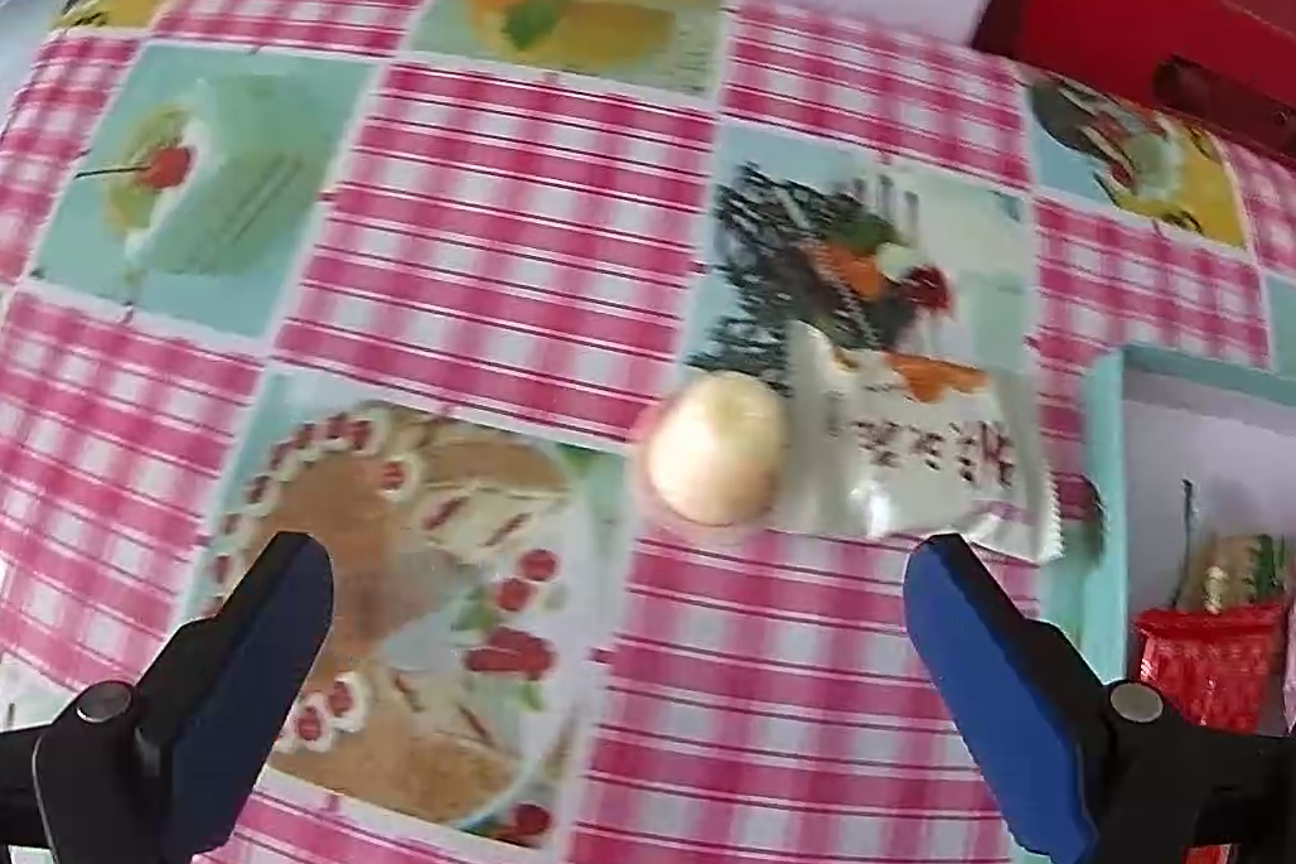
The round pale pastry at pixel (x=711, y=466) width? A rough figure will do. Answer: 4 centimetres.
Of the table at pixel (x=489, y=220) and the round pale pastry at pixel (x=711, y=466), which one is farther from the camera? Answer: The table.
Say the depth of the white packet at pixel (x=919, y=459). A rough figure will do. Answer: 20 centimetres.
